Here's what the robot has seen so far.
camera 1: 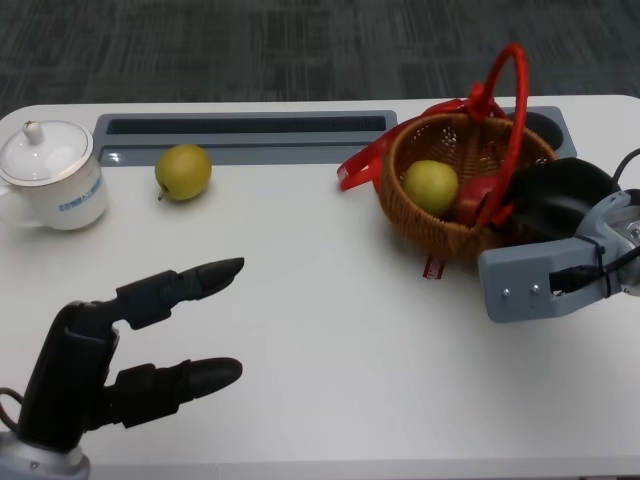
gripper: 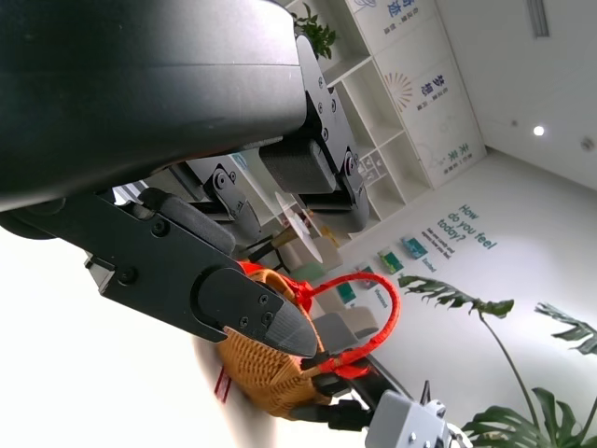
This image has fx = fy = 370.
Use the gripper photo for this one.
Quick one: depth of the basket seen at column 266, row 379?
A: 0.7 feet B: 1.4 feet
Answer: B: 1.4 feet
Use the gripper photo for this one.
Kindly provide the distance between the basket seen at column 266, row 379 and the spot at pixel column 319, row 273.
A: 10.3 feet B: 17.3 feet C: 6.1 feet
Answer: A: 10.3 feet
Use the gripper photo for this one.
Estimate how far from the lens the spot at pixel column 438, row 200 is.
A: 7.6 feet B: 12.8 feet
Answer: B: 12.8 feet
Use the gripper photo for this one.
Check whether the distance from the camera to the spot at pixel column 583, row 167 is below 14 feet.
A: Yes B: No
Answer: A: Yes
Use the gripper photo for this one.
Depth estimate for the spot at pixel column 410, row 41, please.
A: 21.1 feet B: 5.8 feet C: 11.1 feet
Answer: C: 11.1 feet
